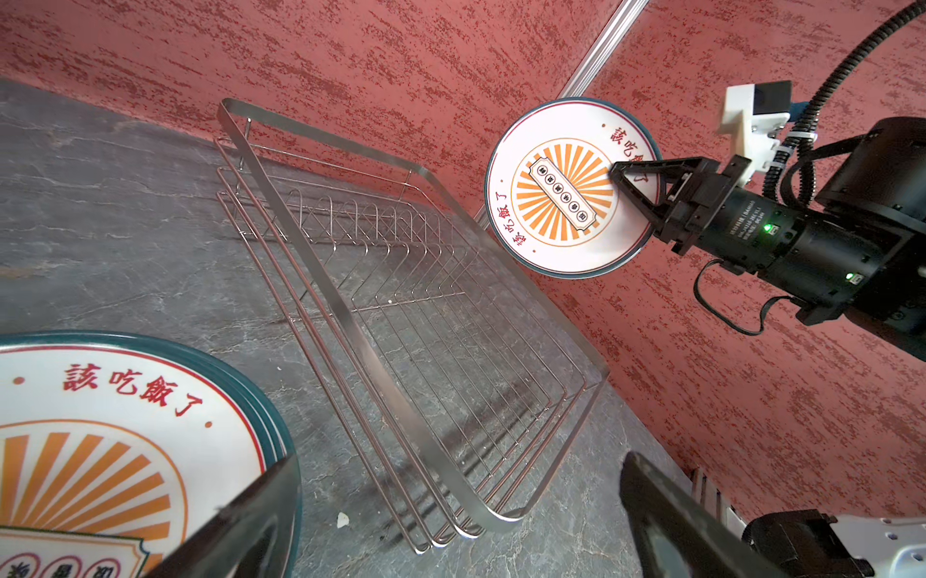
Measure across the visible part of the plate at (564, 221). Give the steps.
Real span ≈ 18.0 cm
Opposite edges: (559, 277), (582, 98)
Span in the image = √((582 - 559)² + (277 - 98)²) = 180 px
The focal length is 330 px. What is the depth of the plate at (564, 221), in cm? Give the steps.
Distance from the camera = focal length · real span / span in the image = 330 · 18.0 / 180 = 33.0 cm
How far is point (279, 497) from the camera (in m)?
0.09
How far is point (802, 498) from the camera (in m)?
0.55
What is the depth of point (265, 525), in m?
0.08
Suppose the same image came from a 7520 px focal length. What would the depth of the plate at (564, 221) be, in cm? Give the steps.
Distance from the camera = focal length · real span / span in the image = 7520 · 18.0 / 180 = 752.0 cm
